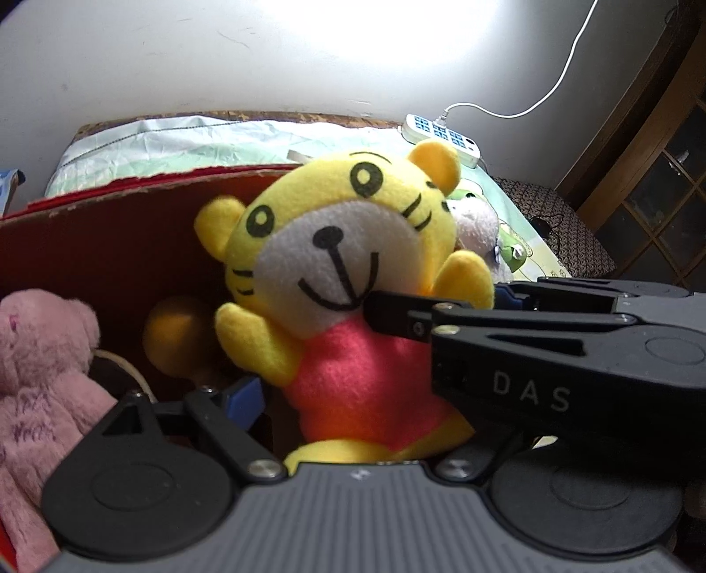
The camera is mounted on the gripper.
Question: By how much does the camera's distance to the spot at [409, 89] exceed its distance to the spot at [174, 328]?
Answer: 0.447 m

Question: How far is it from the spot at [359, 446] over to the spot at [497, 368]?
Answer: 0.078 m

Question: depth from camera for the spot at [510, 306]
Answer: 0.142 m

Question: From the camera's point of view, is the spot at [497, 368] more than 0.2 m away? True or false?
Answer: false

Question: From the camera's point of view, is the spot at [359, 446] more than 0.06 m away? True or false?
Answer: true

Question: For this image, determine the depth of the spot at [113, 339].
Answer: 0.187 m

